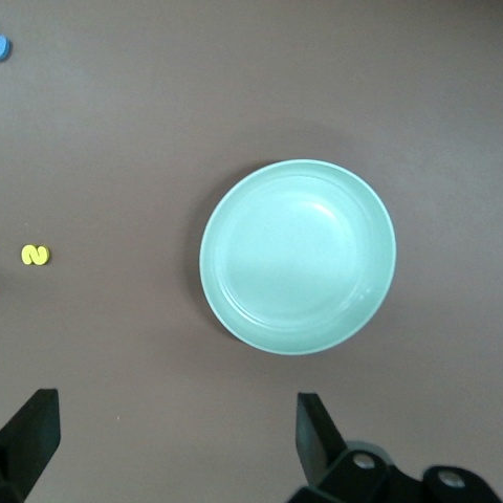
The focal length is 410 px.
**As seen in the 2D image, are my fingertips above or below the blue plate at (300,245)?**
below

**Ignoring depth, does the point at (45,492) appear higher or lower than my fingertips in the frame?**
lower

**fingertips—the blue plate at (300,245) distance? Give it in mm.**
287

